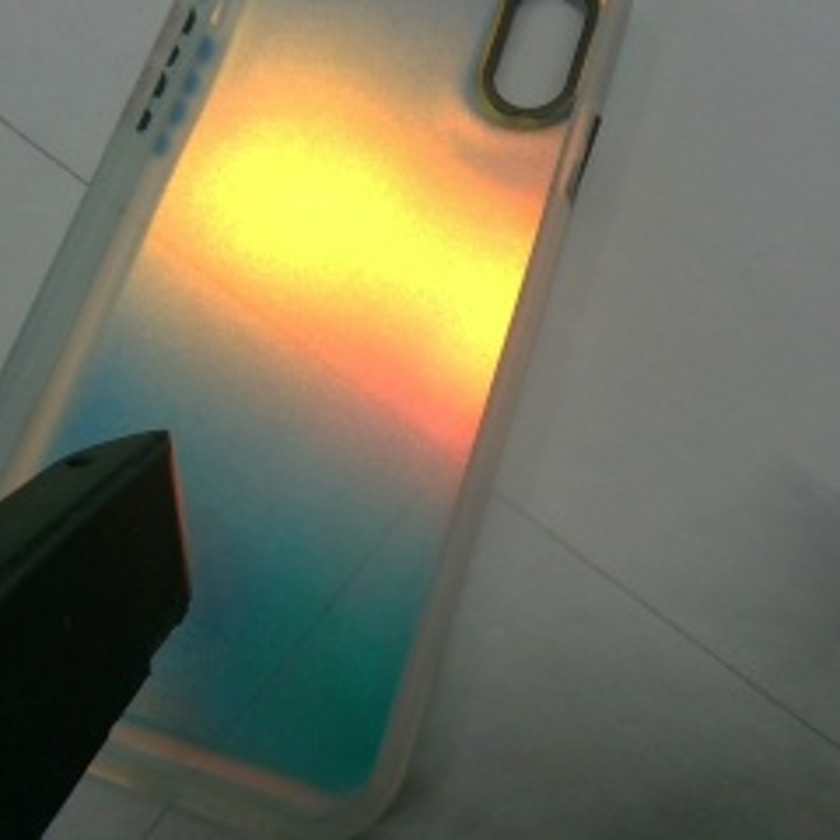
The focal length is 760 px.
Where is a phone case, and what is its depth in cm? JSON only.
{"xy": [285, 309], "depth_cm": 12.3}
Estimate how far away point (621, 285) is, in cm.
12.2
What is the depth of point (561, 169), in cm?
12.7
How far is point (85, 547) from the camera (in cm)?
6.8
